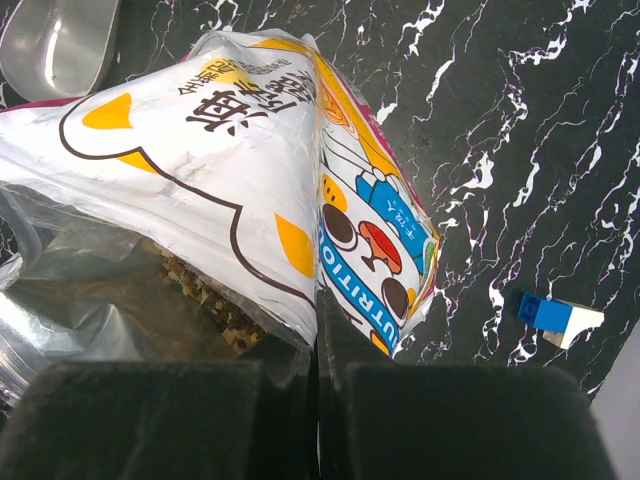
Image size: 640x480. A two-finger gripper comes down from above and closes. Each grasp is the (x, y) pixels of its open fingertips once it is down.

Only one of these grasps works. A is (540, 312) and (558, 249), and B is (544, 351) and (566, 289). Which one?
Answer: B

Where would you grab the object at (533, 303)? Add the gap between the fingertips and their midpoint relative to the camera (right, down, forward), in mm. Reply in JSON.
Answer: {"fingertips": [[541, 347], [561, 291]], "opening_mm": 69, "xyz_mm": [265, 87, 446]}

